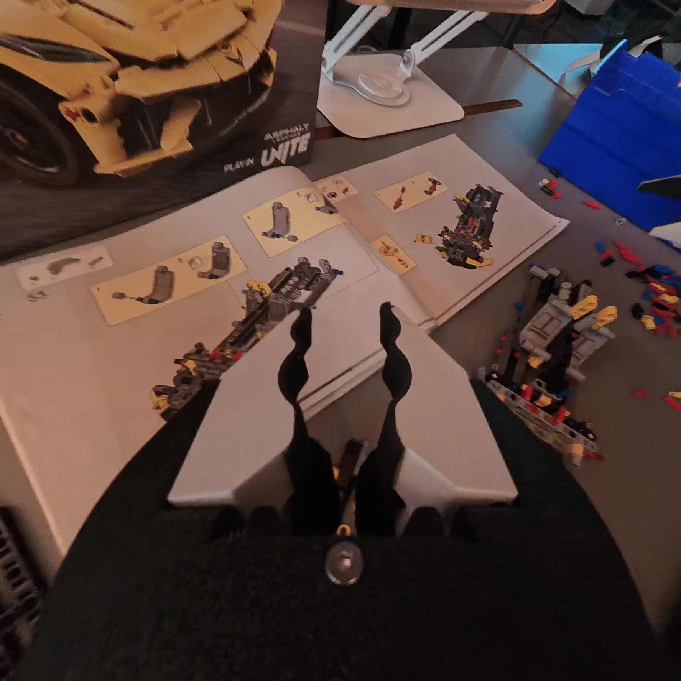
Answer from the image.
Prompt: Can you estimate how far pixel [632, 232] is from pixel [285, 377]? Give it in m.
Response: 0.538 meters

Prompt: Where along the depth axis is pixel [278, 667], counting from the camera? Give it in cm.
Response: 3.9 centimeters

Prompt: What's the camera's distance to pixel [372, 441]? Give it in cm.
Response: 21.3 centimeters

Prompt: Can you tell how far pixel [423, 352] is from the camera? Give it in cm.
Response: 10.6 centimeters

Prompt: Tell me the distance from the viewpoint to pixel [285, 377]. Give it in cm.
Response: 9.6 centimeters

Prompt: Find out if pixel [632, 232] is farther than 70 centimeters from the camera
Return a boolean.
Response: False

